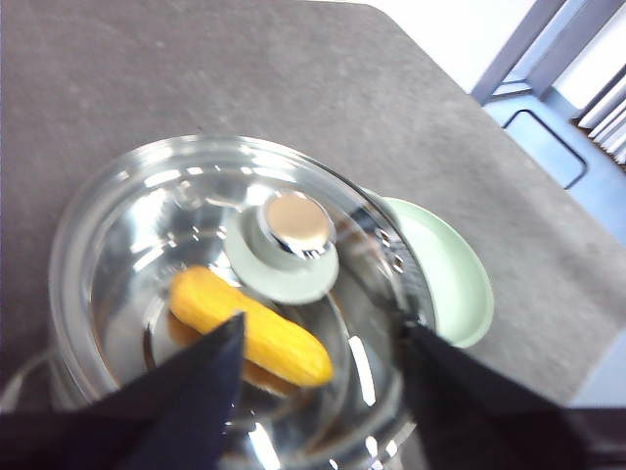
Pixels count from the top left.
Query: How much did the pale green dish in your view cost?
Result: I can't tell from the photo.
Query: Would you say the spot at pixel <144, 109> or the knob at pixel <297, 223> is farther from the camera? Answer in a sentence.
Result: Between the spot at pixel <144, 109> and the knob at pixel <297, 223>, the more distant from the lens is the spot at pixel <144, 109>.
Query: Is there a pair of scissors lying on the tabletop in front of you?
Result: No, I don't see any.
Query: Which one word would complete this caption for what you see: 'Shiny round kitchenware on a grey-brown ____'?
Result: Table
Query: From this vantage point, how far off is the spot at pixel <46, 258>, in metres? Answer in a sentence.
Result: In camera coordinates, the spot at pixel <46, 258> has a depth of 0.380 meters.
